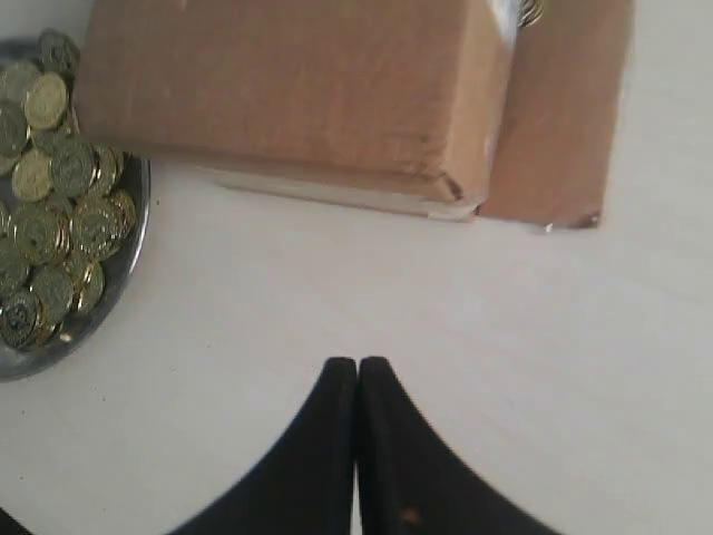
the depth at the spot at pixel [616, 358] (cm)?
It's about 22.6 cm away.
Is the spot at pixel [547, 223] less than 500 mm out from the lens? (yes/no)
Yes
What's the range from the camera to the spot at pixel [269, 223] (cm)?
27.8 cm from the camera.
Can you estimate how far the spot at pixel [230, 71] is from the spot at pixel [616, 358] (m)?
It comes to 0.185 m.
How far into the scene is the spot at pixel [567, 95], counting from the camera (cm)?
Its depth is about 23.9 cm.
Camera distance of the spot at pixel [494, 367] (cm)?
Somewhere near 23.9 cm.
